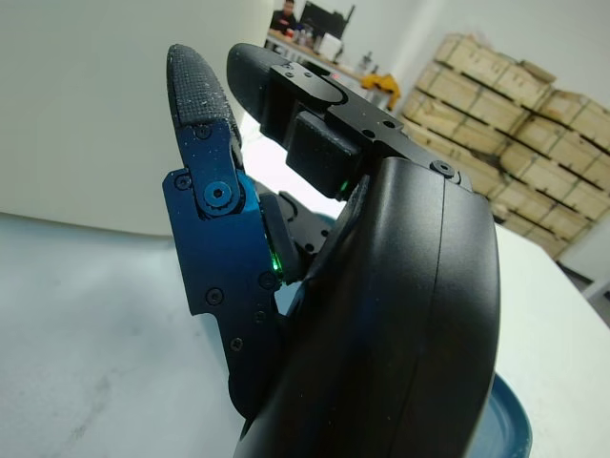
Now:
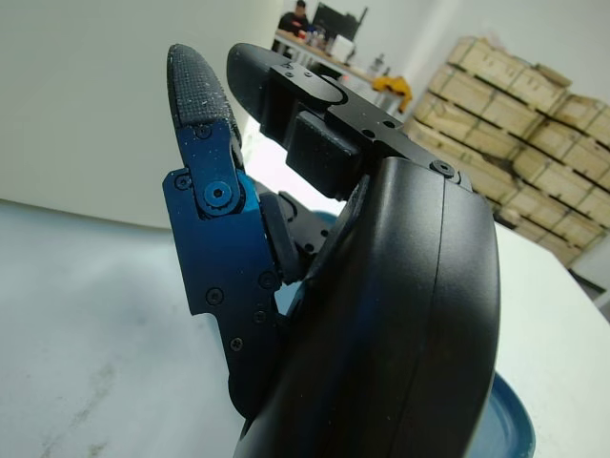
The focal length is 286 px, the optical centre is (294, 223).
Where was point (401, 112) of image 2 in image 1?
[390, 109]
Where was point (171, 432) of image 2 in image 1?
[171, 445]
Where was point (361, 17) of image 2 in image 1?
[349, 15]
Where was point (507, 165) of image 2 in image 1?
[494, 161]
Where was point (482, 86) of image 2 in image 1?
[469, 83]
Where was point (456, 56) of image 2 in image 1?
[442, 54]
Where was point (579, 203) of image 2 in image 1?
[565, 196]
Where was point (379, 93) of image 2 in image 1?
[368, 91]
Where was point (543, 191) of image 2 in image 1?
[530, 185]
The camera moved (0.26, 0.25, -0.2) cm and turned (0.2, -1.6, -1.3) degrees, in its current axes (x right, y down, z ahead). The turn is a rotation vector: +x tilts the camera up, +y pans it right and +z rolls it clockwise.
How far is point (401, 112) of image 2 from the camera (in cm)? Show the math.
In image 1: (390, 109)
Lens distortion: small
With the camera's turn undone = (390, 109) rotated by (-0.2, 1.6, 1.3) degrees = (401, 111)
Disparity in y = 111 - 112 = -1 px, too small to triangulate
Depth by eye ≈ 345.2 cm
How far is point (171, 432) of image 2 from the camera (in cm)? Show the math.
In image 1: (171, 445)
Lens distortion: small
With the camera's turn undone = (171, 445) rotated by (-0.2, 1.6, 1.3) degrees = (175, 441)
Disparity in y = 441 - 432 = 9 px, too small to triangulate
Depth by eye ≈ 12.3 cm
